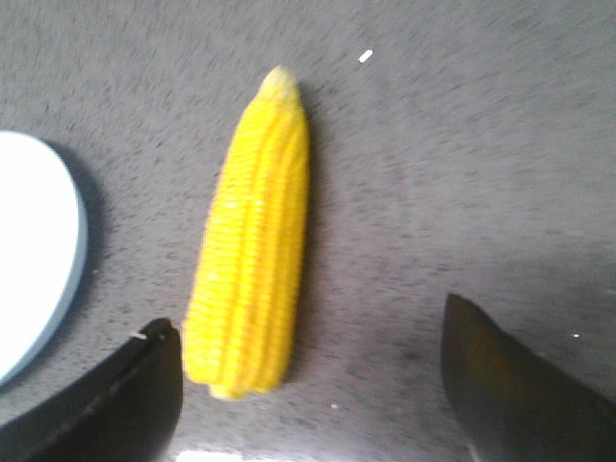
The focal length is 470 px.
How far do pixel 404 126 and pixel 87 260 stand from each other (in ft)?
0.700

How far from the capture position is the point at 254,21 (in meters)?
0.343

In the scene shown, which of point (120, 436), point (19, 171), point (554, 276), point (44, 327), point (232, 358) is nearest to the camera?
point (120, 436)

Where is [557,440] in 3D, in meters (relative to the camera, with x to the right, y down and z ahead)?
(0.036, 0.032, 0.068)

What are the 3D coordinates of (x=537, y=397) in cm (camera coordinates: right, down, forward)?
(3.7, 2.8, 7.6)

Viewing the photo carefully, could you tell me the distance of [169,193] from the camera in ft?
0.998

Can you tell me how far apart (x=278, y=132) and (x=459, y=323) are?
0.560 ft

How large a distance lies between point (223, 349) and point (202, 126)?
16.5cm

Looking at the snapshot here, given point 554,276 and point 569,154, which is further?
point 569,154

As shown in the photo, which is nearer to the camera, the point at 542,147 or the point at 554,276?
the point at 554,276

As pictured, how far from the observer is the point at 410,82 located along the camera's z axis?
29.0cm

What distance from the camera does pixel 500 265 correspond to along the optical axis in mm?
237

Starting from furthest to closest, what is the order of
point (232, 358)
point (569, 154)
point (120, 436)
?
point (569, 154) > point (232, 358) > point (120, 436)

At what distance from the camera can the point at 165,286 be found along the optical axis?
280mm

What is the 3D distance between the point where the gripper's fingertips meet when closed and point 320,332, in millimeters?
134

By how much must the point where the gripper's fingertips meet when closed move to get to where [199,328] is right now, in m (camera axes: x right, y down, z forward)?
(-0.051, 0.017, 0.098)

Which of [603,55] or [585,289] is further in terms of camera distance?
[603,55]

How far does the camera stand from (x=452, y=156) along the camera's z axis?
265 mm

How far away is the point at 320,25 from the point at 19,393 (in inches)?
11.70

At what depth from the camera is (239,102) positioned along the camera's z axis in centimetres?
31.8

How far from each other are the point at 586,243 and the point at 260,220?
0.520 feet

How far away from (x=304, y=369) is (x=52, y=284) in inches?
6.45

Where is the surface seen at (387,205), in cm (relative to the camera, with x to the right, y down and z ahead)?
(4.6, -0.8, 26.4)

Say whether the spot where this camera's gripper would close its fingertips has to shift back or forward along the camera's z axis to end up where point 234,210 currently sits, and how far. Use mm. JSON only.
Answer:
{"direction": "forward", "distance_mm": 117}

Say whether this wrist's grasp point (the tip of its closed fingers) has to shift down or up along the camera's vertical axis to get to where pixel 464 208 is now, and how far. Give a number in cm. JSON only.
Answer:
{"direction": "up", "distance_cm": 3.8}

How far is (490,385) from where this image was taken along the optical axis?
0.301 ft

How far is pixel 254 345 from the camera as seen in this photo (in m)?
0.213
